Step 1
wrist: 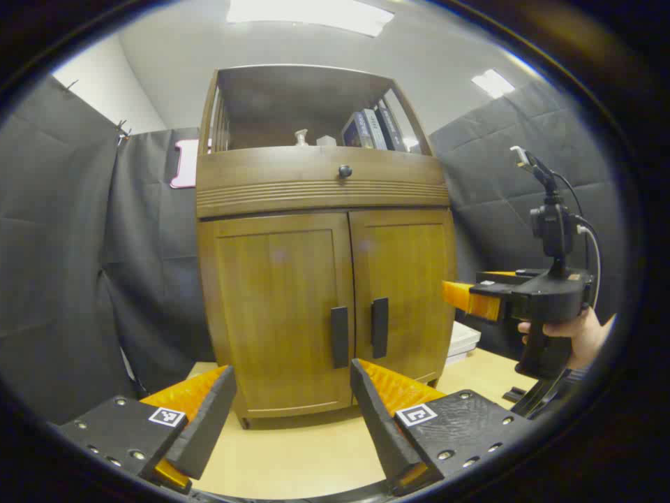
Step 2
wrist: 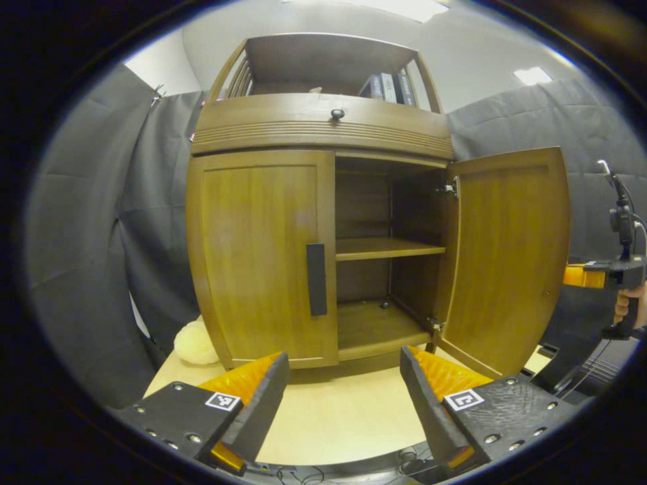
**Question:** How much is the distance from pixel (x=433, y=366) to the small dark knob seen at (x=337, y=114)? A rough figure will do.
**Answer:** Approximately 46 cm.

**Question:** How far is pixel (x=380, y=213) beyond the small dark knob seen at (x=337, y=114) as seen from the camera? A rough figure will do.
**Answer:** Approximately 46 cm.

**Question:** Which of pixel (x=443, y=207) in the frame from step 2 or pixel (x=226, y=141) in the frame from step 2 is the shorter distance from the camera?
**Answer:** Pixel (x=226, y=141) in the frame from step 2.

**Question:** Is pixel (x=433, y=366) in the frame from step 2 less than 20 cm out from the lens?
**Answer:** Yep.

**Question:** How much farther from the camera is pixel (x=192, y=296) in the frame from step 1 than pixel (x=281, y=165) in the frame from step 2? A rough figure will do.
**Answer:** 54 cm.

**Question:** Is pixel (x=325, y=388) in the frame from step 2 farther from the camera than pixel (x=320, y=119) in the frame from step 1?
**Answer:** Nope.

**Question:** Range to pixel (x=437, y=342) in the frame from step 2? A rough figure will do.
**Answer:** Approximately 48 cm.

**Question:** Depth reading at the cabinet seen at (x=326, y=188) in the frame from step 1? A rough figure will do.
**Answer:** Approximately 52 cm.

